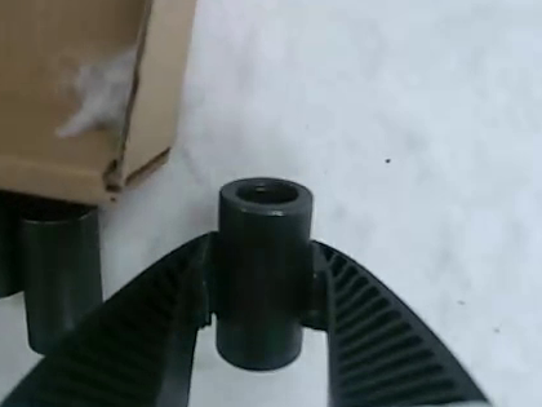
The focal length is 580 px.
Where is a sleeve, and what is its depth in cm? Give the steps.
Pixel: (265, 230)
Opposite edges: (259, 177), (272, 369)
Size in the image = √((272 − 259)² + (369 − 177)²) = 192 px
True size ≈ 3.9 cm
Distance = focal length × true size ÷ size in the image = 580 × 3.9 ÷ 192 = 11.8 cm
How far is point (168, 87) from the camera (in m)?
0.111
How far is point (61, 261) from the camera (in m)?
0.127
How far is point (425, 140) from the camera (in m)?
0.124
